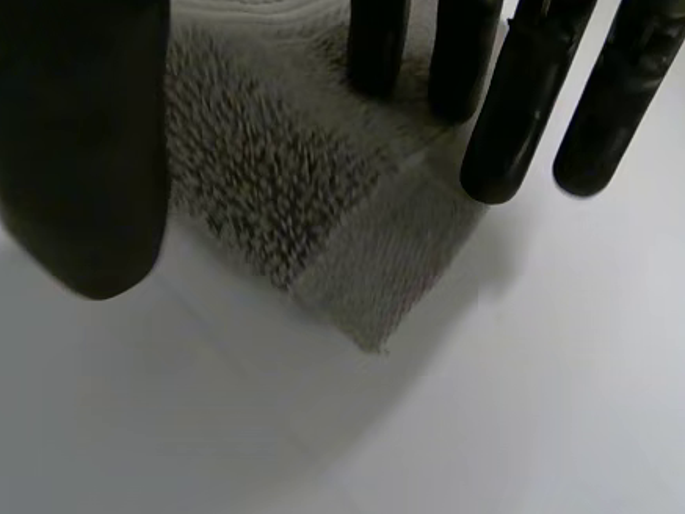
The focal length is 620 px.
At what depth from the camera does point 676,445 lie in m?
0.276

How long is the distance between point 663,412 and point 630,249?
8.9cm

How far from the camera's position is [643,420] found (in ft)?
0.900

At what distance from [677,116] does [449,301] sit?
0.278 m

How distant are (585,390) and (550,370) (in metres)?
0.019

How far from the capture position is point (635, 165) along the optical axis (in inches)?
14.46

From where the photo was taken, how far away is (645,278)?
0.321m

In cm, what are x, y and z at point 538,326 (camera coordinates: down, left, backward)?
(3.1, -8.8, -27.3)

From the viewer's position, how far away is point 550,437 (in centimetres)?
24.8

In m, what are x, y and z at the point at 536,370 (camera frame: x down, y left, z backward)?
(0.049, -0.083, -0.261)

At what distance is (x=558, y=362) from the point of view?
0.269 meters

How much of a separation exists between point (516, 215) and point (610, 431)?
0.352ft

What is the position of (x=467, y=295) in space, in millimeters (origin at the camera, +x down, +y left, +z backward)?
(16, -54, -264)

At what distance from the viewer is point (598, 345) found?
0.931 feet

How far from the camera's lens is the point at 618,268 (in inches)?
12.40

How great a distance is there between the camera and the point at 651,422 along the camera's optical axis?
0.904ft
